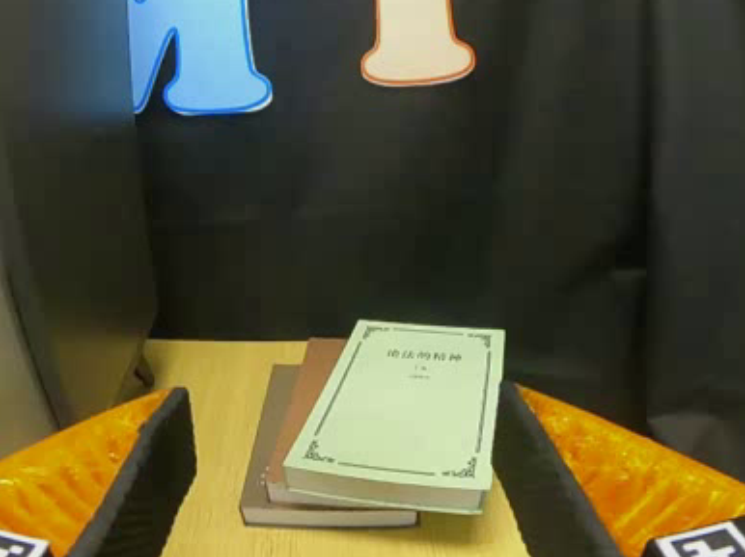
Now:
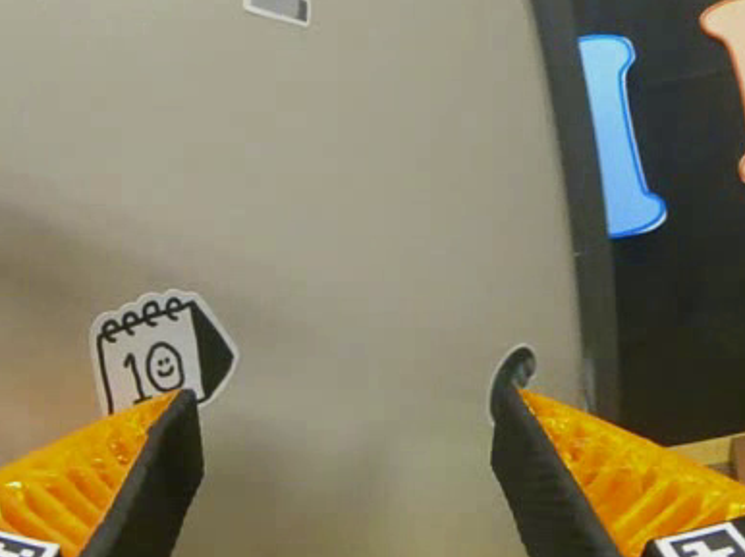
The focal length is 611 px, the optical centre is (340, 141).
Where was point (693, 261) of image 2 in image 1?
[296, 153]
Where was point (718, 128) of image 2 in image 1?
[342, 21]
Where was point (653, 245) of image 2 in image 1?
[254, 132]
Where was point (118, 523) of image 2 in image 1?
on the gripper
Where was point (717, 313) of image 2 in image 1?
[320, 210]
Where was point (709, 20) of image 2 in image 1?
out of view
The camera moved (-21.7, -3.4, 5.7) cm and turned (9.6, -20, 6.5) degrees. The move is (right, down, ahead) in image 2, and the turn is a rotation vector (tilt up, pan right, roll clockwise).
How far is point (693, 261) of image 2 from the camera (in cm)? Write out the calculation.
In image 1: (296, 153)
Lens distortion: too large to triangulate
Depth by eye ~ 64.1 cm
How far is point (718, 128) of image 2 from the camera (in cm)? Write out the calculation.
In image 1: (342, 21)
Lens distortion: too large to triangulate
Depth by eye ~ 63.6 cm
